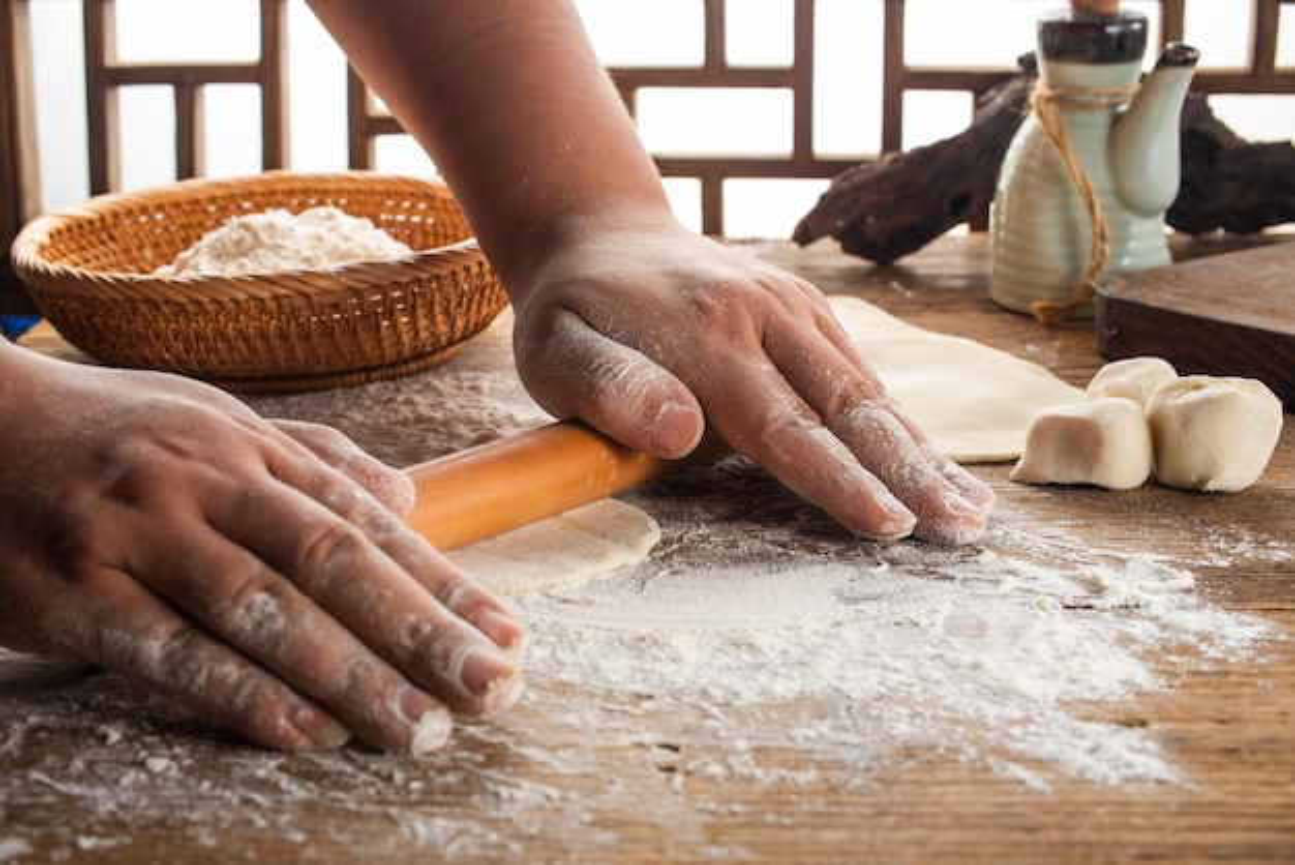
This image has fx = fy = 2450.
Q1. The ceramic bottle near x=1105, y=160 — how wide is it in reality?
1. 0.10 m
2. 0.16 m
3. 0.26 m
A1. 1. 0.10 m

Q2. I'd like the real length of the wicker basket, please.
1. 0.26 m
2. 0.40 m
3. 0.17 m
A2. 1. 0.26 m

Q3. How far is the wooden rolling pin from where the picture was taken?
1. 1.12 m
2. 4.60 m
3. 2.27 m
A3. 1. 1.12 m

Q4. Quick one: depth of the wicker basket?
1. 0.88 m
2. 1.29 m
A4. 2. 1.29 m

